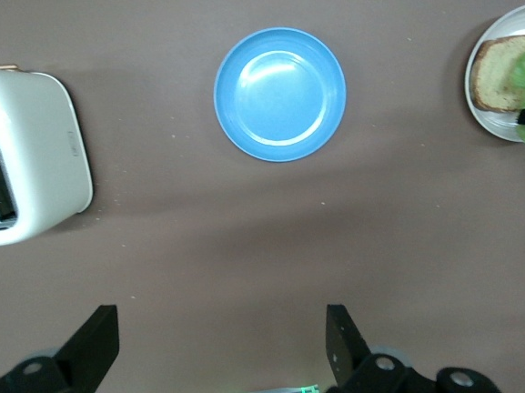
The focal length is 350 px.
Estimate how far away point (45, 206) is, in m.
0.461
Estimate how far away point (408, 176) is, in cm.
57.8
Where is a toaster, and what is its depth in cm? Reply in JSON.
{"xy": [15, 125], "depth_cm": 42.5}
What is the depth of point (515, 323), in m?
0.629
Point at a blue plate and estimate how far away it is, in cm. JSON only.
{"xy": [280, 84], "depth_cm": 54.7}
